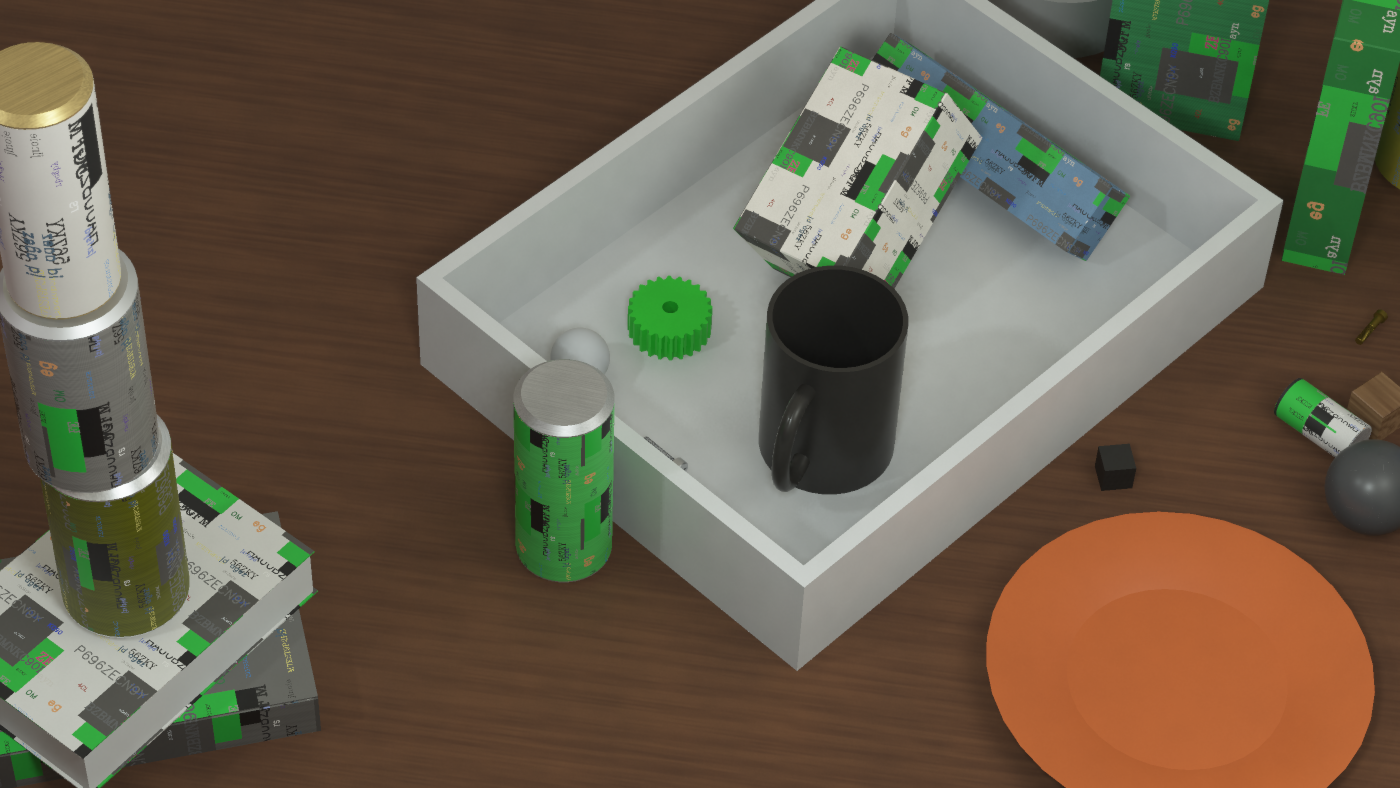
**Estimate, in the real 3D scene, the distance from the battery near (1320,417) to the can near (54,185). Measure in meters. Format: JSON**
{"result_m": 0.78}

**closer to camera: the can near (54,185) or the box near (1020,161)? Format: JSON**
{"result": "can"}

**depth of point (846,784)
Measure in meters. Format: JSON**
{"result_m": 1.83}

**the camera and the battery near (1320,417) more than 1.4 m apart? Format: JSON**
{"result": true}

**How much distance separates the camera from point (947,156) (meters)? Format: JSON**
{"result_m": 2.01}

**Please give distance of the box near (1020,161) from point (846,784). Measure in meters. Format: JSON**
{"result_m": 0.43}

